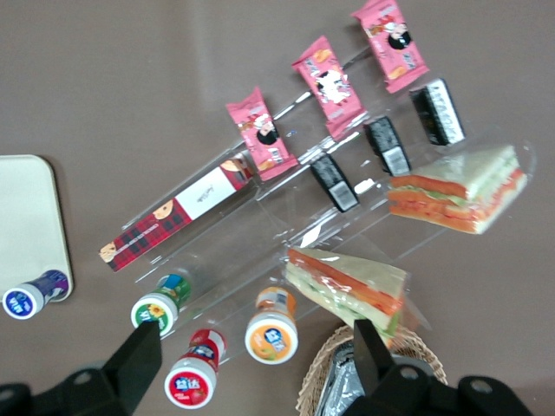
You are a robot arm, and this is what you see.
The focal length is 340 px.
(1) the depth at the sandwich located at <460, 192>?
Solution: 29.1 cm
